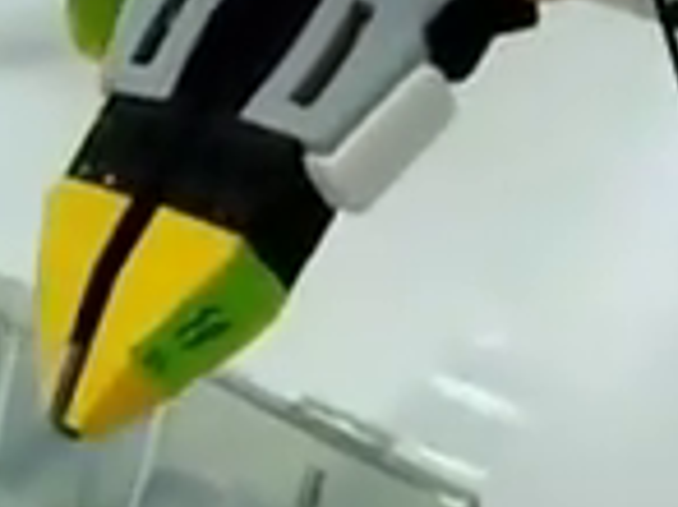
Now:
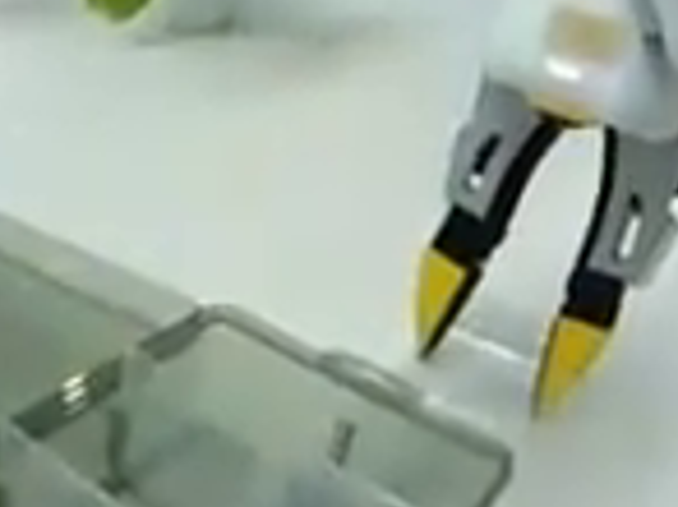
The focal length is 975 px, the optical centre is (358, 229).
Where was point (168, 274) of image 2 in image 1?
hidden
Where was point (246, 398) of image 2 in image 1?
[215, 447]
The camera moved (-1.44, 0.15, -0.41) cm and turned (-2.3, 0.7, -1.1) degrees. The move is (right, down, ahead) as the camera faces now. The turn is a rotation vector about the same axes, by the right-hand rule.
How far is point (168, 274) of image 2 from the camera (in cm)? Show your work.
In image 1: hidden, so can't triangulate
Depth ≈ 43.7 cm
